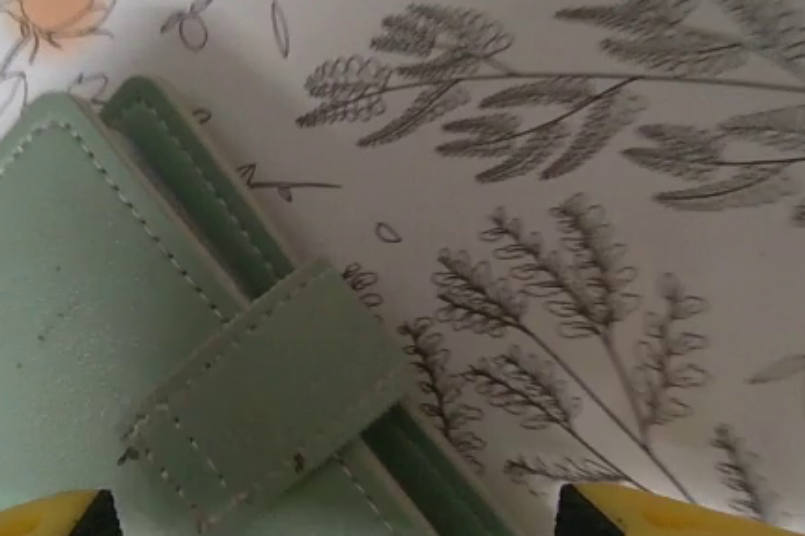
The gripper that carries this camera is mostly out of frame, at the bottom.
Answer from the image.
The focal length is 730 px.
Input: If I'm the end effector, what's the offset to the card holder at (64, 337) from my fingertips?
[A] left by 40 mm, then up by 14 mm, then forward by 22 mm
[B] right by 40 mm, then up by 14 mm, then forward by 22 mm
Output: A
